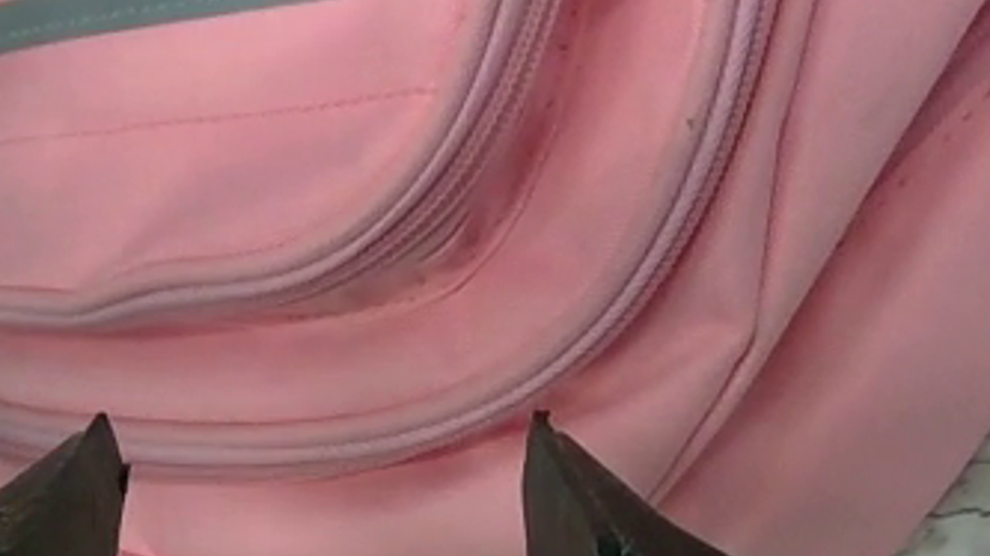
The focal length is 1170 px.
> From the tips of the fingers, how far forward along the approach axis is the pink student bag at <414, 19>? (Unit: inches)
2.7
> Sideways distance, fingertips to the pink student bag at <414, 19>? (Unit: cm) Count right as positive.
+1.4
